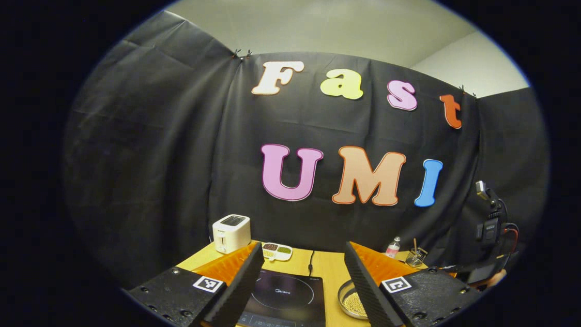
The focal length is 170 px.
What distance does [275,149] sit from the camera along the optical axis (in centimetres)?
82.5

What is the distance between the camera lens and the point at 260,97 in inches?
35.29

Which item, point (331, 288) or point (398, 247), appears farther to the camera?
point (398, 247)

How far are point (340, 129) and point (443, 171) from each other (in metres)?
0.650

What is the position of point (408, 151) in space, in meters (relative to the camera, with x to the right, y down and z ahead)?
(0.581, -0.073, 0.671)

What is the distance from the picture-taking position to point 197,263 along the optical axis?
1.594 ft

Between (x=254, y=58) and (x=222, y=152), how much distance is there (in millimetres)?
820

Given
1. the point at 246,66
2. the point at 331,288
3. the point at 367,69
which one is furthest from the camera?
the point at 246,66

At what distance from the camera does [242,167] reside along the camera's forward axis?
2.848ft

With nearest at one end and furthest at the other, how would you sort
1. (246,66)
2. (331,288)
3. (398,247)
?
(331,288) → (398,247) → (246,66)

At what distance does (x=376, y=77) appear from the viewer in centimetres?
73.3

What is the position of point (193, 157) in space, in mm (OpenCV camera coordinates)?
(-517, -44, 774)

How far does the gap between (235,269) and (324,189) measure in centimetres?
70.6

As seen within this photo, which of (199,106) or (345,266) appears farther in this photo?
(199,106)

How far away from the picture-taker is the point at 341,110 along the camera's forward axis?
0.773 m

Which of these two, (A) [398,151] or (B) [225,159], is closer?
(A) [398,151]

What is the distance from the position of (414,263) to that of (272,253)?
71.8 centimetres

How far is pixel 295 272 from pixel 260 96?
1.043m

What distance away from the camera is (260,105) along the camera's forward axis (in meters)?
0.886

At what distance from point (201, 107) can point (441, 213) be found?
153.9 centimetres

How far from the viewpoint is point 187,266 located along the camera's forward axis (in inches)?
17.08

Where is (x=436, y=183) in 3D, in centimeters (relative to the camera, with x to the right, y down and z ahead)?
(78.0, 11.2, 62.6)

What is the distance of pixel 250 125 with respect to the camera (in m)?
0.884
